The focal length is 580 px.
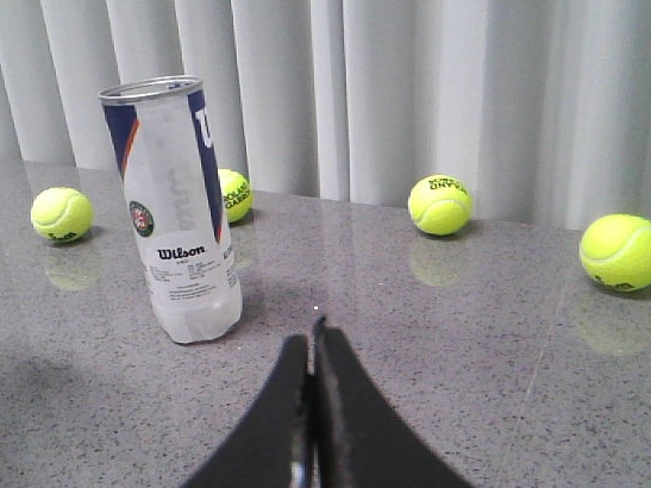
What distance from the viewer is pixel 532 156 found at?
0.690 m

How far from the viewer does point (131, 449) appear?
38.3cm

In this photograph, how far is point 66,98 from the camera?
0.969 meters

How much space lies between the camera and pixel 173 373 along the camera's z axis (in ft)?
1.498

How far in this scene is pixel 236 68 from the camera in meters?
0.799

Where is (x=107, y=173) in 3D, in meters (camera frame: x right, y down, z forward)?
(-0.371, -0.121, 0.984)

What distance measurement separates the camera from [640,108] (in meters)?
0.608

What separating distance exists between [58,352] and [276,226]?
305 millimetres

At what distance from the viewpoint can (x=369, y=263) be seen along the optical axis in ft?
2.018

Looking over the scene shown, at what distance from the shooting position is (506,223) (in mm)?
692

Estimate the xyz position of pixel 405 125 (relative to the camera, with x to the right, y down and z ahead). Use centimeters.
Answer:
(9.9, -14.8, 72.9)

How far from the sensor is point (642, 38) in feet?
1.896

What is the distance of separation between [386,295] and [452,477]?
1.584 ft

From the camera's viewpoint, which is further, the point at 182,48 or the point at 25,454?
the point at 182,48

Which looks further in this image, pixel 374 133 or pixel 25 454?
pixel 374 133

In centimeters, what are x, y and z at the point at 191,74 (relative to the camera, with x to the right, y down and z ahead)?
(-19.1, -24.1, 81.9)

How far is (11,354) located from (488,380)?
15.15 inches

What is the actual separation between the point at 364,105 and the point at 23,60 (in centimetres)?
64.1

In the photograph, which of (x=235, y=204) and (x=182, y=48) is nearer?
(x=235, y=204)

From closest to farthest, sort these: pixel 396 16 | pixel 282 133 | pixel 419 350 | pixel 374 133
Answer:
pixel 419 350 < pixel 396 16 < pixel 374 133 < pixel 282 133

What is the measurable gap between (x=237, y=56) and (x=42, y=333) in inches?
17.38

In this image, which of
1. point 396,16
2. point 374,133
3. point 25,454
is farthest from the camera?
point 374,133

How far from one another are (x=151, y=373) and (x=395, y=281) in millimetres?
242
